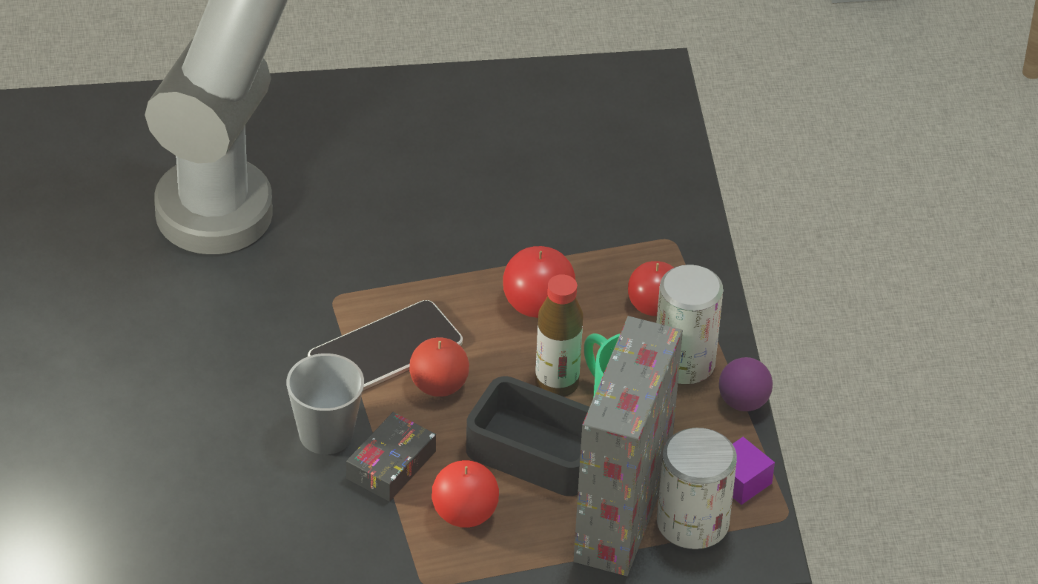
- far object the block near (750, 470) vs point (458, 15): point (458, 15)
- point (10, 568) observed depth: 11.2 feet
- the can near (694, 316) range from camera: 11.6 feet
- the cup near (325, 401) depth estimate: 11.7 feet
- far object point (795, 467) vs point (629, 530): point (795, 467)
- point-to-point distance the block near (750, 470)–the cup near (325, 401): 1.5 feet
- point (410, 350) camera depth: 11.9 feet
